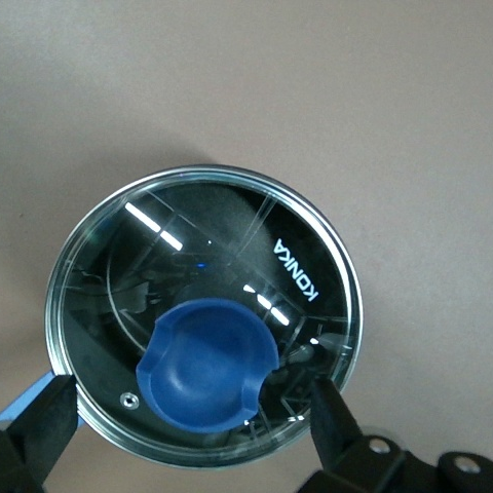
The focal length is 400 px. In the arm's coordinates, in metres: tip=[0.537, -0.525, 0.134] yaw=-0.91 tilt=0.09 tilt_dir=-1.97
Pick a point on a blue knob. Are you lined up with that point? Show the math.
Blue knob: at (209, 359)
Where the gripper would land: (195, 389)
Offset right in the picture ~ 0.006 m
Offset up in the picture ~ 0.012 m
Picture right, in the arm's axes = (cos(yaw), sin(yaw)) = (cos(-0.91), sin(-0.91)) = (0.614, -0.790)
Picture up, in the arm's axes = (-sin(yaw), cos(yaw)) = (0.790, 0.614)
Move = offset right * picture right + offset up * picture up = 0.006 * (0.614, -0.790) + 0.012 * (0.790, 0.614) = (0.013, 0.003) m
New position = tip + move = (0.537, -0.525) + (0.013, 0.003) = (0.550, -0.522) m
Distance to move = sqrt(0.013**2 + 0.003**2) = 0.013 m
Lined up (within 0.02 m)? 0.013 < 0.02, so yes
